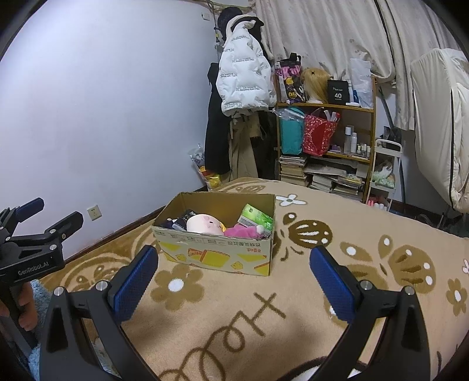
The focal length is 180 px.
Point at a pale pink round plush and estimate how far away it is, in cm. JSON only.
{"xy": [204, 224], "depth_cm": 34.1}
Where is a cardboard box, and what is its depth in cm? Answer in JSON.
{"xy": [240, 256], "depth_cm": 32.3}
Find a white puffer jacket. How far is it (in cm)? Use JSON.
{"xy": [245, 85], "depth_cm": 92.2}
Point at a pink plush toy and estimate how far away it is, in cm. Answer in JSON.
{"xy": [238, 230], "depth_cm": 36.7}
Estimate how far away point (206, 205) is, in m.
0.46
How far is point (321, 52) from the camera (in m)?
0.91
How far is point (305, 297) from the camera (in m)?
0.28
